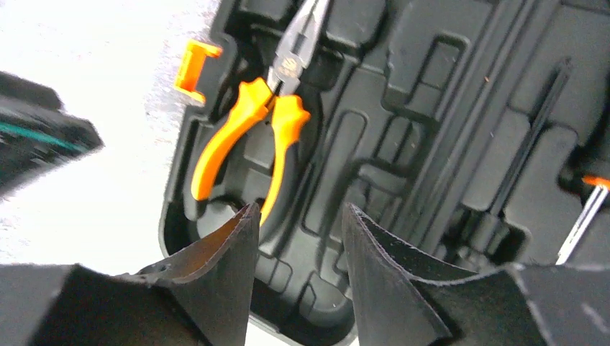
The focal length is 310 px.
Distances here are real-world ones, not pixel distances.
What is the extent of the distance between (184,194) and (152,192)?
0.064 meters

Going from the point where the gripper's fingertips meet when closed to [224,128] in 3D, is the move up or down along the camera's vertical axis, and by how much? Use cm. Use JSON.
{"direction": "up", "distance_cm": 4.3}

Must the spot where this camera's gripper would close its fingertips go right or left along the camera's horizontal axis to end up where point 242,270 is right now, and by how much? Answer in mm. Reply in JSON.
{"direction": "left", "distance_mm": 19}

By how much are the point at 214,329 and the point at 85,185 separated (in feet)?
0.834

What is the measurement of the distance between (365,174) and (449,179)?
0.145 feet

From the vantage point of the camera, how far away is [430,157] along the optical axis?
0.500 ft

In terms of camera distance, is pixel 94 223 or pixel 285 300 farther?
pixel 94 223

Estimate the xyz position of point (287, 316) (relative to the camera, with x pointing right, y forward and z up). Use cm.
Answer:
(-1.0, 19.9, -9.1)

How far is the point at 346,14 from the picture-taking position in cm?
16.5

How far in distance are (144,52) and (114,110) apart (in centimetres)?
5.3

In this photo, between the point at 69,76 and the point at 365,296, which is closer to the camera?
the point at 365,296

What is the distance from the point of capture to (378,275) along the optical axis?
0.245ft

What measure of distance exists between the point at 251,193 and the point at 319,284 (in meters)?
0.074

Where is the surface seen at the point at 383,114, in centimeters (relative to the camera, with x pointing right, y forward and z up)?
(4.7, 18.2, 3.5)

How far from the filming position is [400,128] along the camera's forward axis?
0.182m

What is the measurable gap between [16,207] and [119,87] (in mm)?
164

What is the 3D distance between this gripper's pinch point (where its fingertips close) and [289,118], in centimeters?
5.1

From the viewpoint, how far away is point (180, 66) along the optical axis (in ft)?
0.714

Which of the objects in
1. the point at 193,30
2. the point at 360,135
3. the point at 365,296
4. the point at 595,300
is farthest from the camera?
the point at 193,30

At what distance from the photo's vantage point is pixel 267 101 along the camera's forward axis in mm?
171

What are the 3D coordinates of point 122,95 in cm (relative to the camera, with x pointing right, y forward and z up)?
(-14.3, 24.4, 6.2)

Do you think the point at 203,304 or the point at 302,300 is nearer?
the point at 203,304

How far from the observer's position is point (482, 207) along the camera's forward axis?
15.3cm

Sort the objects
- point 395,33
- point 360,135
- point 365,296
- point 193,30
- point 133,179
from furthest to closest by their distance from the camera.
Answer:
point 133,179
point 193,30
point 360,135
point 395,33
point 365,296

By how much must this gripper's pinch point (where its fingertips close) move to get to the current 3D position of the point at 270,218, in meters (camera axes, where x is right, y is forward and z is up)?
(-0.018, 0.029, -0.008)

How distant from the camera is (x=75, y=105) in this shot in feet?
0.851

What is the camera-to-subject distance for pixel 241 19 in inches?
7.29
